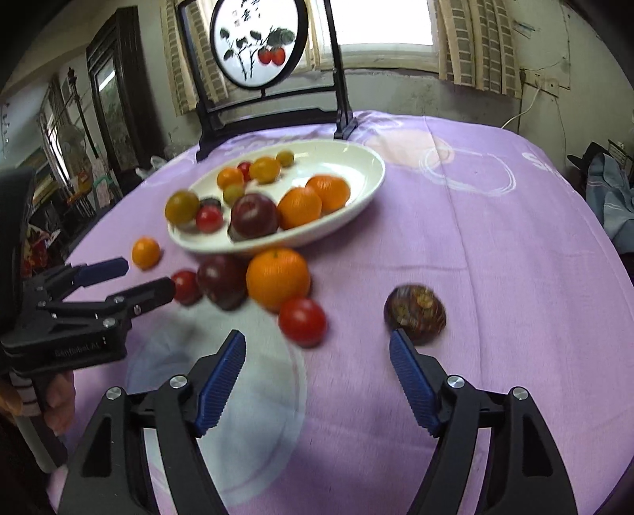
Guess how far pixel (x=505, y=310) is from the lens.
Estimated at 140 millimeters.
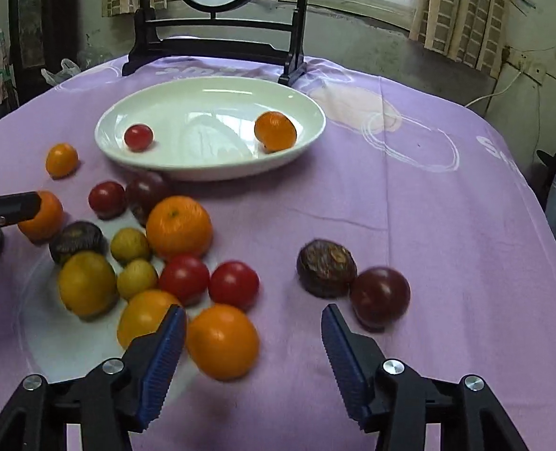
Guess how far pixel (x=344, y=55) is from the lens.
Estimated at 970 millimeters.
